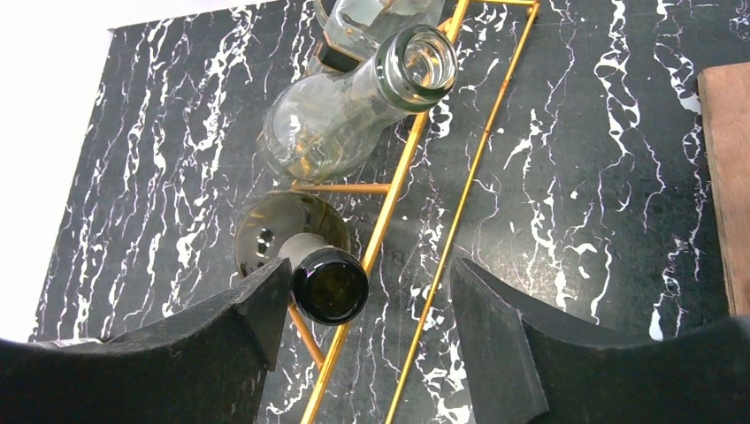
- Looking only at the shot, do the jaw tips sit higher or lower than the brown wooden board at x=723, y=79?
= lower
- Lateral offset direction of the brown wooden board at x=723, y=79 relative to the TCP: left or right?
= right
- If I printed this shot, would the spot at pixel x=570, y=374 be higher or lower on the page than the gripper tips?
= lower
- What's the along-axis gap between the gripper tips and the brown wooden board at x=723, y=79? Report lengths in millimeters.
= 194
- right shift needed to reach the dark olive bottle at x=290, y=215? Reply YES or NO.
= NO
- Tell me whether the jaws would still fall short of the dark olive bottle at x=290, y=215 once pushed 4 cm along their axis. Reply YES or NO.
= YES
